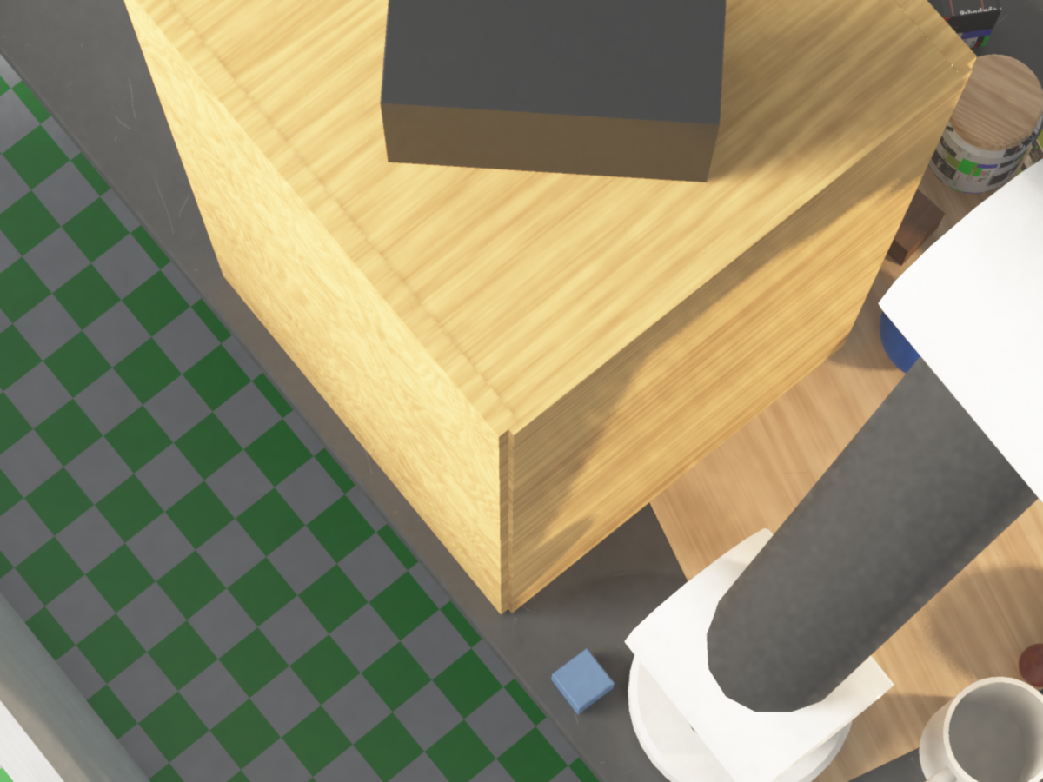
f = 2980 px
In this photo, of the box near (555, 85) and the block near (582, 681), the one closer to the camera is the box.
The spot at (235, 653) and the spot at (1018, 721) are 0.95 m apart.
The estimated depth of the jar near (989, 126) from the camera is 1.82 m.
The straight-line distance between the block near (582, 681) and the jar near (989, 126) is 0.42 m.
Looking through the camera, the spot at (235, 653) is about 2.59 m away.
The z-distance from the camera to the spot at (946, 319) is 1.17 m.
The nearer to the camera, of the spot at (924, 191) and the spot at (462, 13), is the spot at (462, 13).
